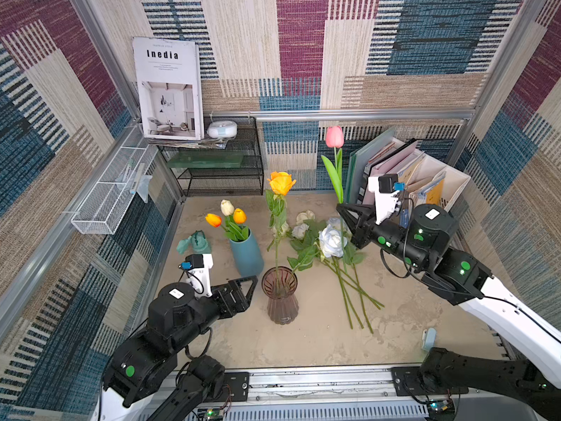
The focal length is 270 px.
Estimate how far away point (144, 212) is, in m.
0.99
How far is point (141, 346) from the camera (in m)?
0.43
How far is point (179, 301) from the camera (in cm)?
43.9
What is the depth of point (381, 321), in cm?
86.7
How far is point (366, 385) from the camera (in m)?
0.76
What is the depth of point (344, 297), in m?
0.92
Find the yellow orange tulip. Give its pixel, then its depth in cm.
(239, 216), 72.2 cm
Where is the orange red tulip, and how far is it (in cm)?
(215, 220), 74.3 cm
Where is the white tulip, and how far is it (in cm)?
(227, 208), 74.6 cm
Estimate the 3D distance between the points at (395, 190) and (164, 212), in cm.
98.9
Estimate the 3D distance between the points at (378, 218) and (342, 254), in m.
0.15
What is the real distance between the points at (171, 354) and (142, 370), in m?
0.04
